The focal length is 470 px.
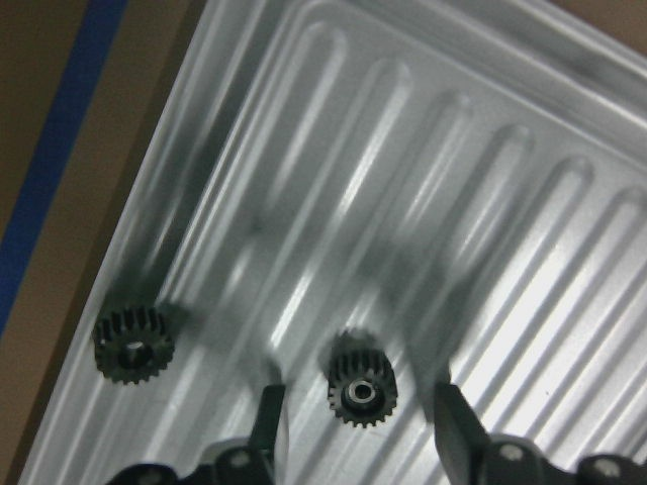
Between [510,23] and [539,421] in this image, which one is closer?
[510,23]

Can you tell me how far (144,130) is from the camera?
0.454 ft

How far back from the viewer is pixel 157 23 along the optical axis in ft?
0.432

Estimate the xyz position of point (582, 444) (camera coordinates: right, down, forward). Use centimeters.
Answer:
(8.7, 6.8, 15.8)

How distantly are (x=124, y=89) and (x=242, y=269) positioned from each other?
6.3 cm

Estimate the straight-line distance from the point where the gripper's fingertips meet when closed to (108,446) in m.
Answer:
0.087

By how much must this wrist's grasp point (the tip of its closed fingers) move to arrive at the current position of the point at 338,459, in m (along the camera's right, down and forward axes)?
(-0.007, 0.017, 0.001)

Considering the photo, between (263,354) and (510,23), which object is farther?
(263,354)

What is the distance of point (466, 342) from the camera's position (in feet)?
0.494

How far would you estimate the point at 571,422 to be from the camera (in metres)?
0.157

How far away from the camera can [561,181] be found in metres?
0.138

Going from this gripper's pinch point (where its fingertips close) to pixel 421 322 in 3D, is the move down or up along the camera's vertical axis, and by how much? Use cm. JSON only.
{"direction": "up", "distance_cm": 3.2}

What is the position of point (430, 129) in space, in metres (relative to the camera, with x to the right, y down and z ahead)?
(0.030, -0.033, 0.136)

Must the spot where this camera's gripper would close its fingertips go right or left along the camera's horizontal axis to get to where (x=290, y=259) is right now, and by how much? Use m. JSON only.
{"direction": "left", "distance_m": 0.023}

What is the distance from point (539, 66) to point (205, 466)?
0.452ft

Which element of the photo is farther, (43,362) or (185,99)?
(43,362)

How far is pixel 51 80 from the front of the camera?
0.136 meters

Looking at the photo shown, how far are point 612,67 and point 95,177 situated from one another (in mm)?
152

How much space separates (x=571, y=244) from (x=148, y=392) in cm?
14.3

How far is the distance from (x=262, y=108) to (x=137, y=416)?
11.0 cm

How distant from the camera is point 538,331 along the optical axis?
0.490 ft

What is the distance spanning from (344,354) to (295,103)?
0.259 ft

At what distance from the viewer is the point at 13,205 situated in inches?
5.68

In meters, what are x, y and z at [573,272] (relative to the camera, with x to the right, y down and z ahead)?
(0.076, 0.009, 0.145)

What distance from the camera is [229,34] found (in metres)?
0.130
